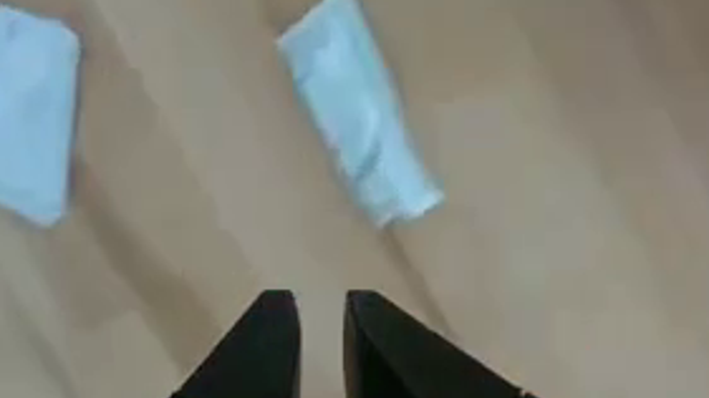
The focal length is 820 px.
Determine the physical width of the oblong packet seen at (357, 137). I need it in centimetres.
2.1
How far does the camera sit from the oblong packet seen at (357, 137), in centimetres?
19.2
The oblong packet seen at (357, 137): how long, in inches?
2.1
